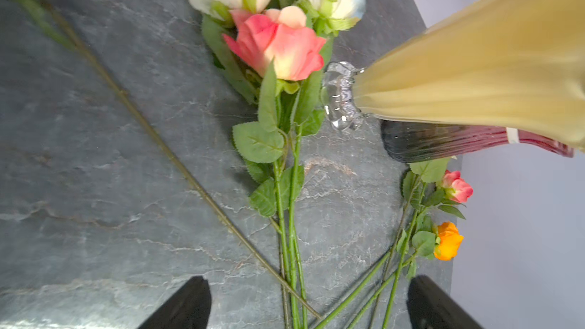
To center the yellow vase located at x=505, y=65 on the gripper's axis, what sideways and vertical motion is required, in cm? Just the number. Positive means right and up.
13.9, 6.3
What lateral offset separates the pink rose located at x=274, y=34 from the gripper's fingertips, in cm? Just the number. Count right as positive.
-2.4
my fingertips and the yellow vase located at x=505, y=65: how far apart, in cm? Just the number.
18.9
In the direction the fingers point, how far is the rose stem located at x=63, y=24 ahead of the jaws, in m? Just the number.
0.101
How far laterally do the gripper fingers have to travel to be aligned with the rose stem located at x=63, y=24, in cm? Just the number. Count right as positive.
-14.7
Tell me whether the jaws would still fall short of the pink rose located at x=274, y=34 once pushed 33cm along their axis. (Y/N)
N.
